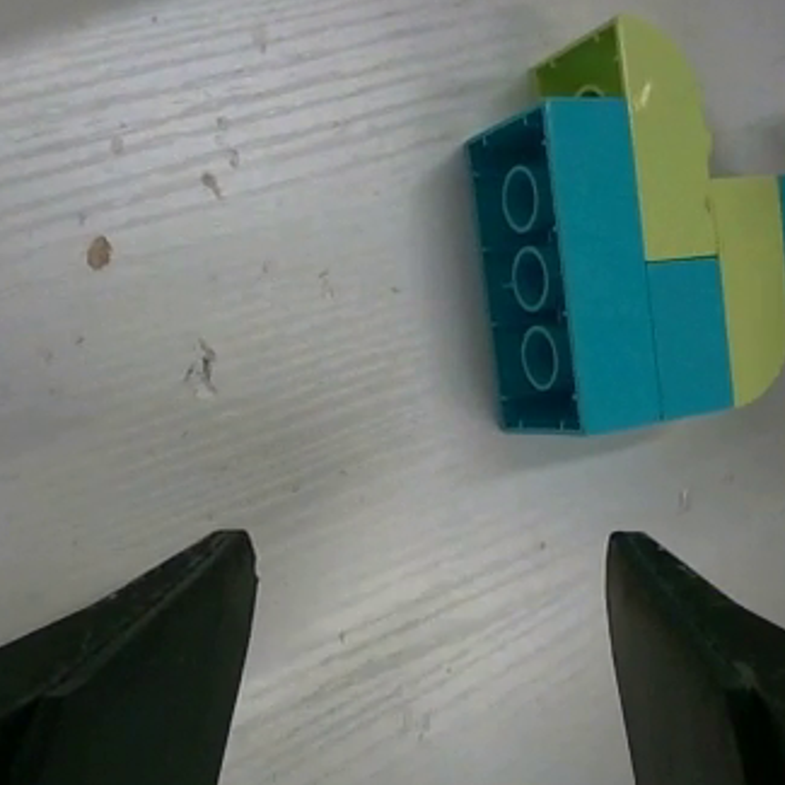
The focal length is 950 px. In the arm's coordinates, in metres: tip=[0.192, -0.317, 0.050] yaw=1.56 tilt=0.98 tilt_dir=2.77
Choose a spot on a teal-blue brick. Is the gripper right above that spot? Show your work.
Teal-blue brick: at (556, 199)
Spot straight below the gripper: (342, 530)
Error right in the picture ≈ 0.030 m
Error up in the picture ≈ 0.062 m
Picture right, in the arm's axes = (cos(yaw), sin(yaw)) = (cos(1.56), sin(1.56)) = (0.011, 1.000)
Picture up, in the arm's axes = (-sin(yaw), cos(yaw)) = (-1.000, 0.011)
Move = error right * picture right + error up * picture up = 0.030 * (0.011, 1.000) + 0.062 * (-1.000, 0.011) = (-0.062, 0.031) m
Target = tip + move = (0.192, -0.317) + (-0.062, 0.031) = (0.130, -0.286) m
Length of the move = sqrt((-0.062)^2 + 0.031^2) = 0.069 m
Lined up (within 0.02 m)? 0.069 >= 0.02, so no
